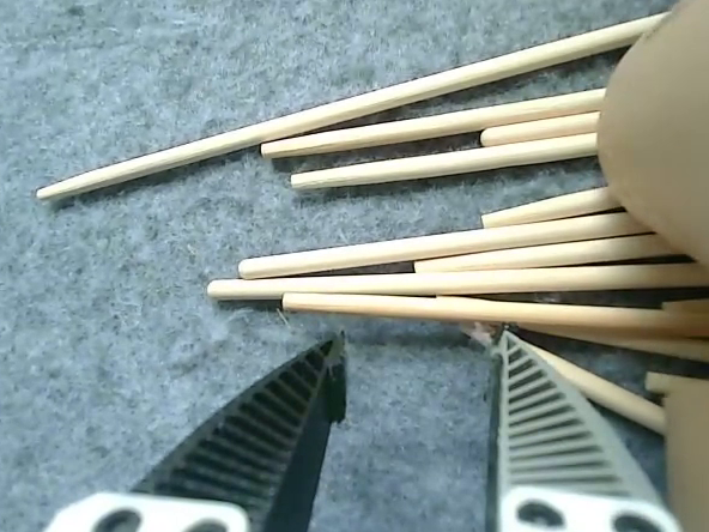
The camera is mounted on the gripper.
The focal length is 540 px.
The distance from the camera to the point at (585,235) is 0.130 m.
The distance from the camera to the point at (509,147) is 0.136 m.
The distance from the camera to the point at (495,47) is 0.145 m.
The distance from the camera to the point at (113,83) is 0.175 m.
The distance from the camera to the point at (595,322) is 0.123 m.
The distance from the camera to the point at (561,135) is 0.134 m.
